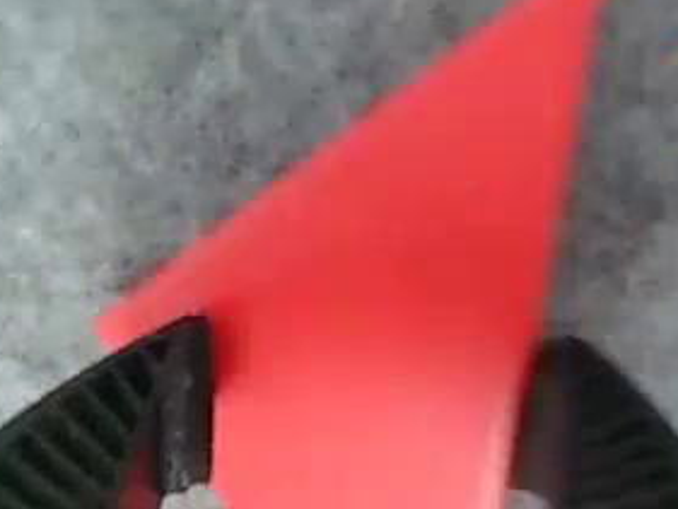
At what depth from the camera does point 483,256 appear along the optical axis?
0.111 meters

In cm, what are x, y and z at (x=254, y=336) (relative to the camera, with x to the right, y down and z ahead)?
(-0.9, 0.9, 11.8)

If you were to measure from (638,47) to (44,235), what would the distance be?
6.8 cm

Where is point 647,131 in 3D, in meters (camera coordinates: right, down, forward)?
(0.031, -0.012, 0.109)

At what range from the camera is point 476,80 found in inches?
4.33

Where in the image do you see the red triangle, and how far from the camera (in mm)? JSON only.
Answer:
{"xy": [408, 302], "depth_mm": 113}

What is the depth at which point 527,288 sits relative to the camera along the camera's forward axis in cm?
11.1

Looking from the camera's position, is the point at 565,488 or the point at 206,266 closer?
the point at 565,488

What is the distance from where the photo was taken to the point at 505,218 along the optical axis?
0.361 ft

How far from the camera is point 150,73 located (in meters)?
0.117

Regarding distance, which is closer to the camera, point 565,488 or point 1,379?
point 565,488

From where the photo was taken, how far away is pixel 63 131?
12.1cm

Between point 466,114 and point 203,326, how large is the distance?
3.6 cm

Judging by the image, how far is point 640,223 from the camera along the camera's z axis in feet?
0.367

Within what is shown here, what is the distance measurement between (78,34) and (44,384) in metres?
0.043

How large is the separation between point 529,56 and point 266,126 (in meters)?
0.029

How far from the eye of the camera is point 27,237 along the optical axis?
12.6cm
